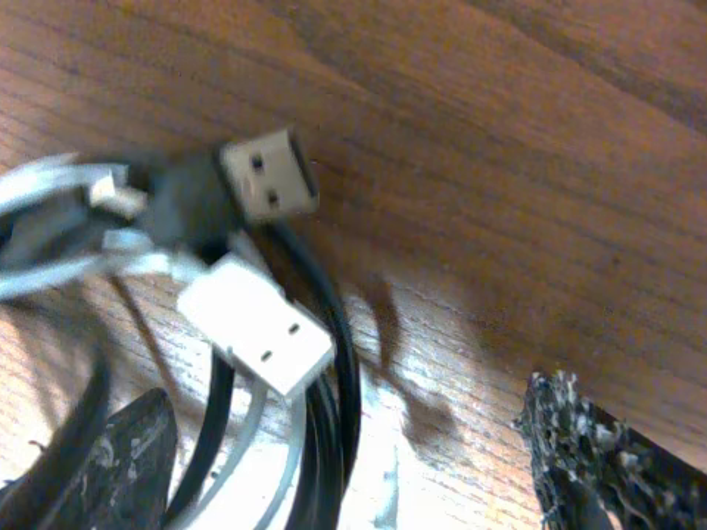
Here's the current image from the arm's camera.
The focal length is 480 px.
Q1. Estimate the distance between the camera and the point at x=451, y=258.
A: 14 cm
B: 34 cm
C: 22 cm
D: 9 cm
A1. D

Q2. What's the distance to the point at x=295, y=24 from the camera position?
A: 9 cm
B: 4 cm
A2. A

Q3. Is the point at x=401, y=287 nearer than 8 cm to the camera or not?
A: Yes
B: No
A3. B

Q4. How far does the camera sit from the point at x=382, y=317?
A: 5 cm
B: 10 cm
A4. B

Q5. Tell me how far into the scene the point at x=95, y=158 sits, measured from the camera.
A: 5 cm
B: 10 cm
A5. B

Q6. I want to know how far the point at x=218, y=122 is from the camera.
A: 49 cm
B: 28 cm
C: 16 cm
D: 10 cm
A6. D

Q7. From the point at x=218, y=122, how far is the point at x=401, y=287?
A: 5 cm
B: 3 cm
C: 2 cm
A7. A

